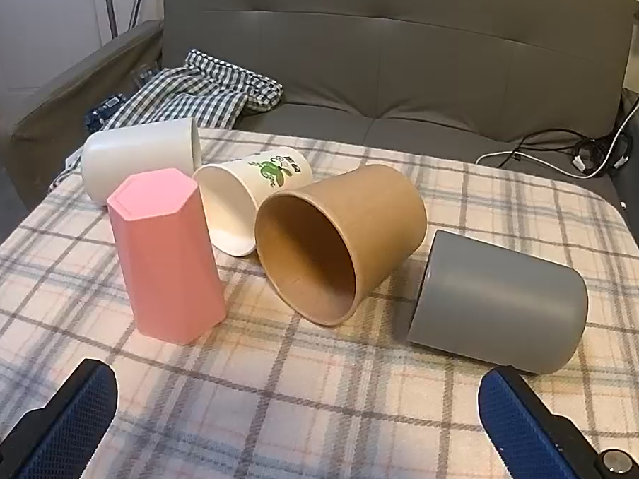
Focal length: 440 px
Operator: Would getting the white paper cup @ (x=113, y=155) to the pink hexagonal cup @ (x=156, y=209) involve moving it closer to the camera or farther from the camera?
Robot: Closer
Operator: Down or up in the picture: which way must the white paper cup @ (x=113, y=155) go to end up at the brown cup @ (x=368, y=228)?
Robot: Down
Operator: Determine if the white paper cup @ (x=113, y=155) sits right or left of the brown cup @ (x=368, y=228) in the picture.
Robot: Left
